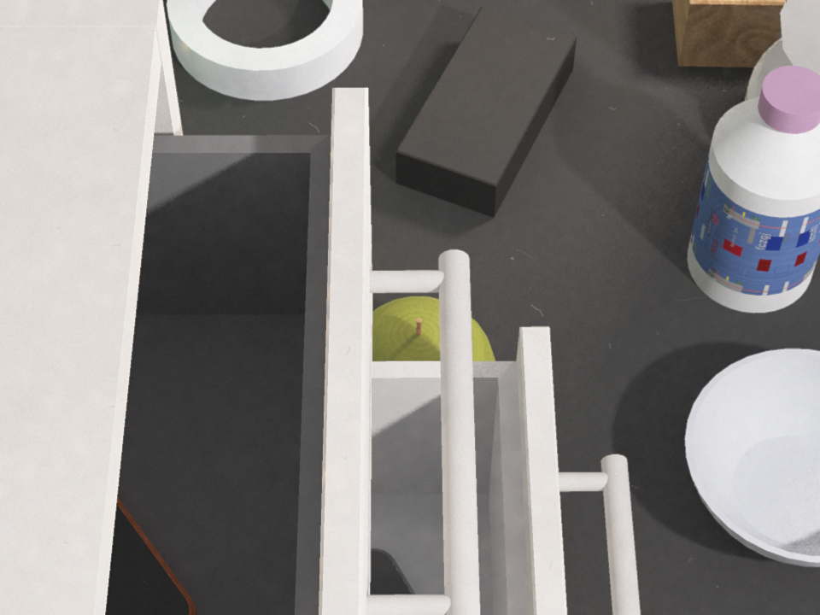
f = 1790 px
does the spot at (506, 350) sit closer to the lens than the spot at (497, 387) does Answer: No.
Estimate the distance from the camera to the spot at (175, 55). (in meters) Digits only. Answer: 0.997
Need the farther of the spot at (210, 296) and the bottle at (762, 197) from the camera. Answer: bottle at (762, 197)
I'm trying to figure out if the box at (485, 111) or the spot at (452, 516) is closer to the camera. Which? Answer: spot at (452, 516)
Please report the distance between the lens and the spot at (763, 389). (in meters) Digits only. Answer: 0.845
Say the depth of the spot at (800, 14). (in meters) Digits only. Answer: 0.835
